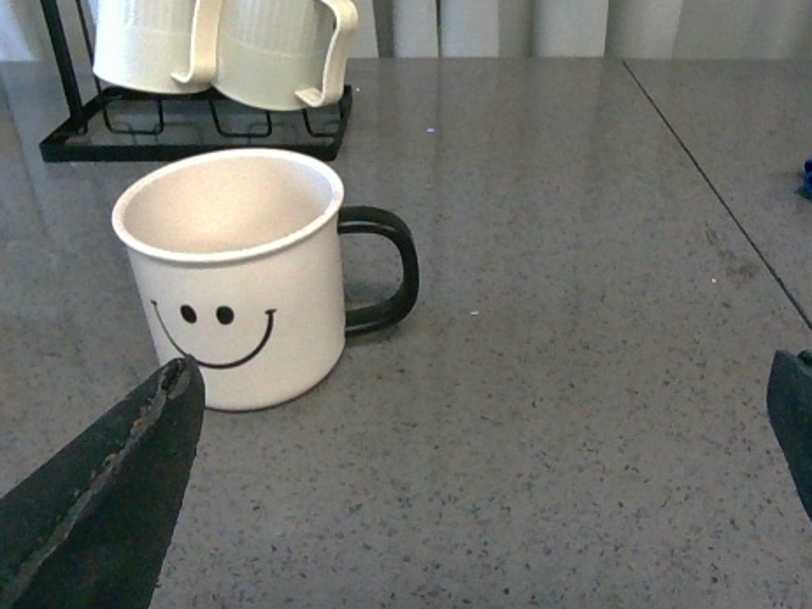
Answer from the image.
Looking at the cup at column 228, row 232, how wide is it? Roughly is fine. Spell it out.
eleven centimetres
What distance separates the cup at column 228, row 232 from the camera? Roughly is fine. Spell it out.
thirty-three centimetres
